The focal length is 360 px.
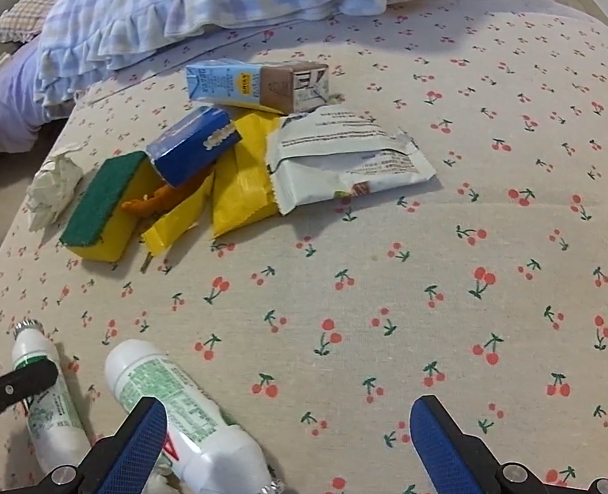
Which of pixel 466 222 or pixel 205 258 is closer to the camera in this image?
pixel 466 222

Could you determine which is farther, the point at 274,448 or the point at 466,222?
the point at 466,222

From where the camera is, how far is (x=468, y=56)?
0.276m

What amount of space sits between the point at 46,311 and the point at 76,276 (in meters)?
0.043

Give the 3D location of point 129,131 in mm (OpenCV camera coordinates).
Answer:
(-187, -133, 349)

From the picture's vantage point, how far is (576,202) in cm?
18.1

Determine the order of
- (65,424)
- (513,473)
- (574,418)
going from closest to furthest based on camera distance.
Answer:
(513,473)
(574,418)
(65,424)

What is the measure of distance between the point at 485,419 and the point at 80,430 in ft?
0.729

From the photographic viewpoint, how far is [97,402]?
193mm

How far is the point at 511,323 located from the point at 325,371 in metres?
0.100

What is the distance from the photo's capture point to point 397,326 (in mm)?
174

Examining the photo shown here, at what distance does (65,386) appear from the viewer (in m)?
0.187

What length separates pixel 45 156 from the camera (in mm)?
1124

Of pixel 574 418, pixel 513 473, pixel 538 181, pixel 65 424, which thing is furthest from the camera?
pixel 538 181

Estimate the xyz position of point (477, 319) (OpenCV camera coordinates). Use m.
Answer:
(0.088, 0.034, 0.165)

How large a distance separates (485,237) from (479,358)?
0.228 ft

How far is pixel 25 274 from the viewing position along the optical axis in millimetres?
287

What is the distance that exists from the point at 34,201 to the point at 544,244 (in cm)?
41.3

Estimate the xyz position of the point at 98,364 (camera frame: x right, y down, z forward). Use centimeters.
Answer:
(-14.1, 7.6, 20.9)

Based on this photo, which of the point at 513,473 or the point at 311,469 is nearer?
the point at 513,473

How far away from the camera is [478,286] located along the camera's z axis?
6.83 inches

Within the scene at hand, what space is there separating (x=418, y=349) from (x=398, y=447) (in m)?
0.048

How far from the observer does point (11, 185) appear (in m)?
1.153
